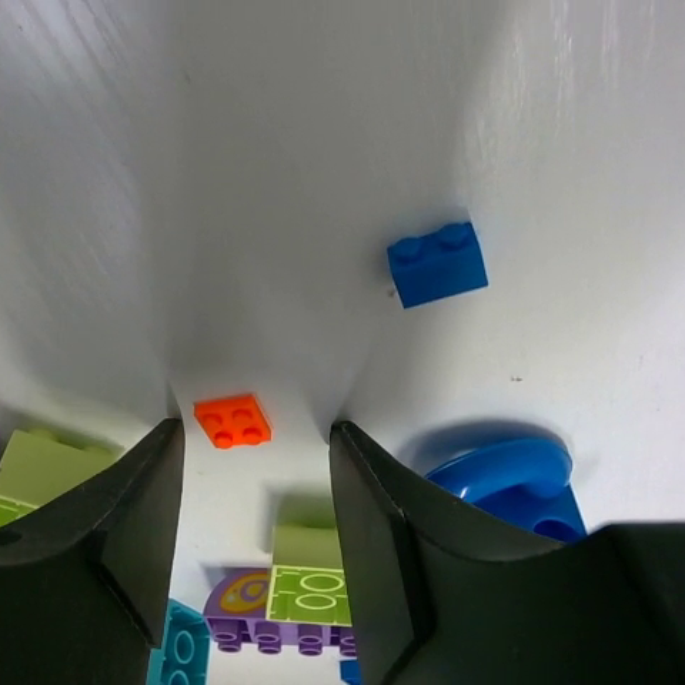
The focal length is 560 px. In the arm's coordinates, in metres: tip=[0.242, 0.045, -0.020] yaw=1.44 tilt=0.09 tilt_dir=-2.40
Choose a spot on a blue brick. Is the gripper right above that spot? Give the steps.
Blue brick: pixel (437, 264)
Spot straight below the gripper: (255, 430)
Offset right in the picture ≈ 0.033 m
Offset up in the picture ≈ 0.062 m
Picture right, in the arm's axes = (cos(yaw), sin(yaw)) = (cos(1.44), sin(1.44)) = (0.130, 0.991)
Picture up, in the arm's axes = (-sin(yaw), cos(yaw)) = (-0.991, 0.130)
Move = offset right × picture right + offset up × picture up = 0.033 × (0.130, 0.991) + 0.062 × (-0.991, 0.130) = (-0.057, 0.041) m
Goal = tip + move = (0.242, 0.045) + (-0.057, 0.041) = (0.185, 0.086) m
Length of the move = √((-0.057)² + 0.041²) = 0.070 m
Lined up (within 0.02 m)? 0.070 ≥ 0.02, so no
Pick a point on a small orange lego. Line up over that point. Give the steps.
Small orange lego: pixel (234, 421)
Spot straight below the gripper: (255, 430)
Offset right in the picture ≈ -0.005 m
Offset up in the picture ≈ 0.007 m
Picture right, in the arm's axes = (cos(yaw), sin(yaw)) = (cos(1.44), sin(1.44)) = (0.130, 0.991)
Picture up, in the arm's axes = (-sin(yaw), cos(yaw)) = (-0.991, 0.130)
Move = offset right × picture right + offset up × picture up = -0.005 × (0.130, 0.991) + 0.007 × (-0.991, 0.130) = (-0.008, -0.004) m
Goal = tip + move = (0.242, 0.045) + (-0.008, -0.004) = (0.234, 0.041) m
Length of the move = √((-0.008)² + (-0.004)²) = 0.009 m
Already lined up (within 0.02 m)? 0.009 < 0.02, so yes
